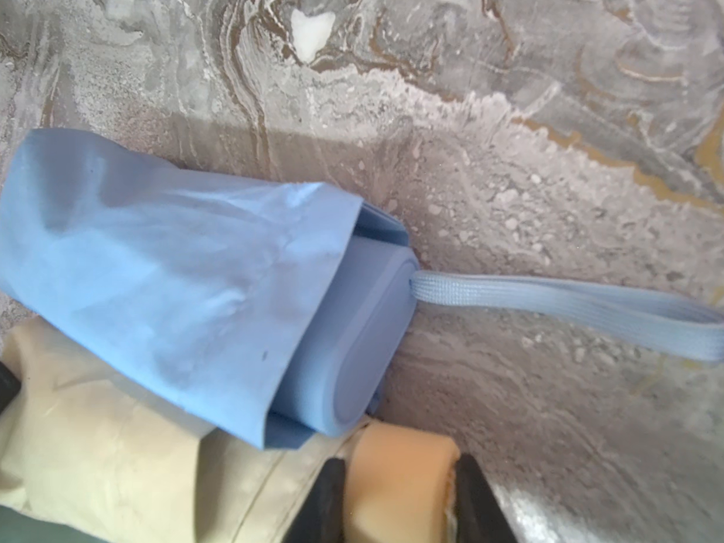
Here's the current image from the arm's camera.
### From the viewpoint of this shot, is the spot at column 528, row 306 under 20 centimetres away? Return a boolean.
True

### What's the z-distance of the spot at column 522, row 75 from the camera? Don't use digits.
Eleven centimetres.

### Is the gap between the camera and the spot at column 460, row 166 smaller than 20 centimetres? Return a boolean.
True

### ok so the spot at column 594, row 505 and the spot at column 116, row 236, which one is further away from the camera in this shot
The spot at column 116, row 236.

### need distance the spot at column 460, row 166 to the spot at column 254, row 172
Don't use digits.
Nine centimetres.

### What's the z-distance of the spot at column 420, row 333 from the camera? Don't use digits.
Thirteen centimetres.

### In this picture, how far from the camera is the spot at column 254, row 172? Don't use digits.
Sixteen centimetres.

